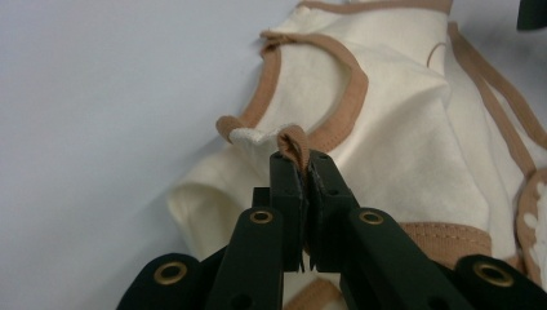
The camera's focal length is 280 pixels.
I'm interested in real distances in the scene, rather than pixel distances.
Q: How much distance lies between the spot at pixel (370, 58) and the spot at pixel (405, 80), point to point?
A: 2.5 centimetres.
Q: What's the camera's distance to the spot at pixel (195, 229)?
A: 11.6 centimetres.
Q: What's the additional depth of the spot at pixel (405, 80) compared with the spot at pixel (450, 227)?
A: 6.4 centimetres.
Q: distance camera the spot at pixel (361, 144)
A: 13.9 centimetres.
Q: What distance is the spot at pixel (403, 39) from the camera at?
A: 19.3 centimetres.
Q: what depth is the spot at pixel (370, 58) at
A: 17.0 centimetres.
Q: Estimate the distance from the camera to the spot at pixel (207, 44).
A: 20.2 centimetres.
